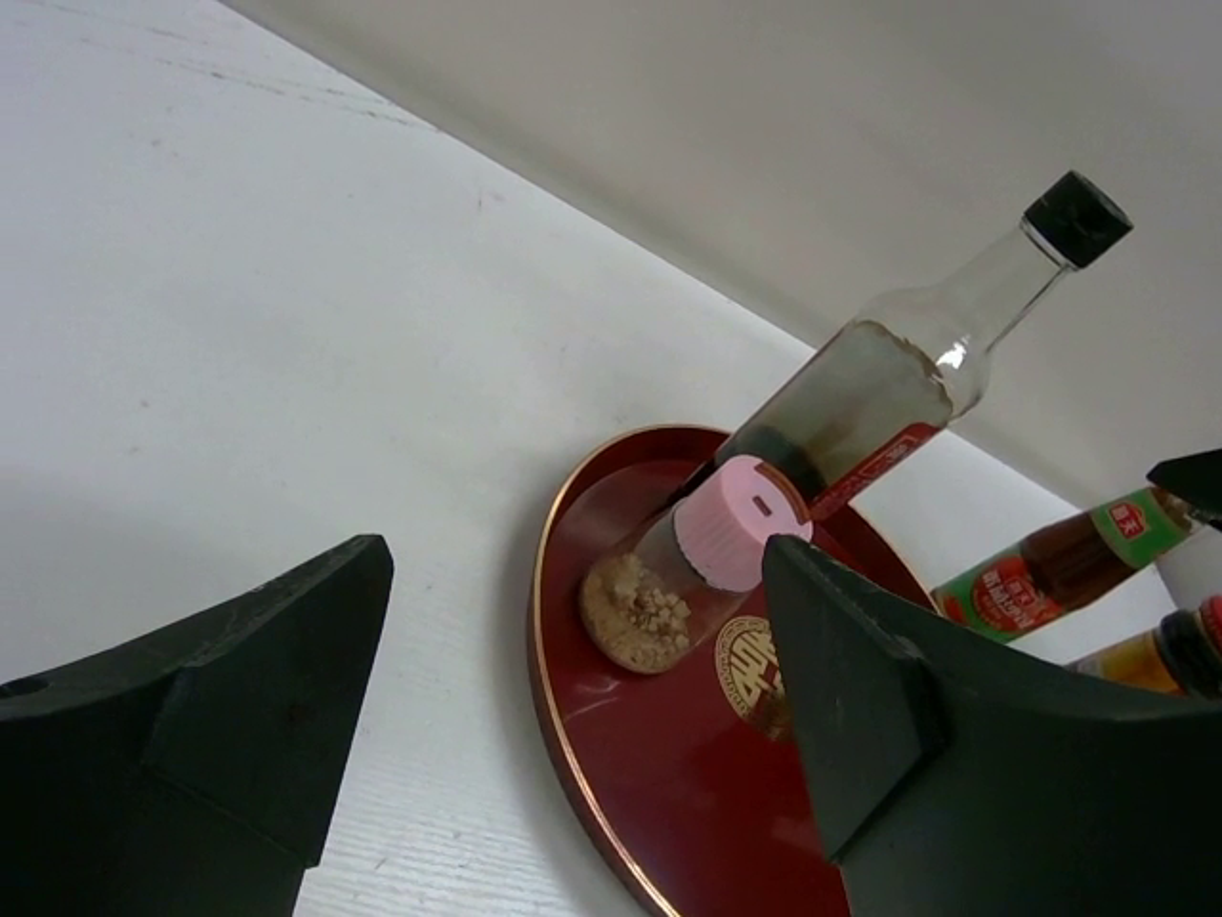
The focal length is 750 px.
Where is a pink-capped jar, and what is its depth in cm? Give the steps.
Location: (663, 591)
Endpoints: (596, 643), (793, 489)
Size in the image = √((793 − 596)² + (643 − 489)²) = 250 px
Actual size ≈ 11.4 cm
Depth = focal length × actual size / size in the image = 750 × 11.4 / 250 = 34.2 cm
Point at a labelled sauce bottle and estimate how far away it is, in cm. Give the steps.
Location: (902, 371)
Endpoints: (859, 313), (950, 419)
Size in the image = √((950 − 859)² + (419 − 313)²) = 140 px
Actual size ≈ 6.0 cm
Depth = focal length × actual size / size in the image = 750 × 6.0 / 140 = 32.1 cm
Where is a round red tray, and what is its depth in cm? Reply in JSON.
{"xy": [684, 788], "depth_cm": 33.0}
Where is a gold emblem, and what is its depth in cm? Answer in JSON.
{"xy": [749, 669], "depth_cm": 39.2}
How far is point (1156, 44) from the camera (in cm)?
49.4
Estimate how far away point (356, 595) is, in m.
0.13
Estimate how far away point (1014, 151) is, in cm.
55.2
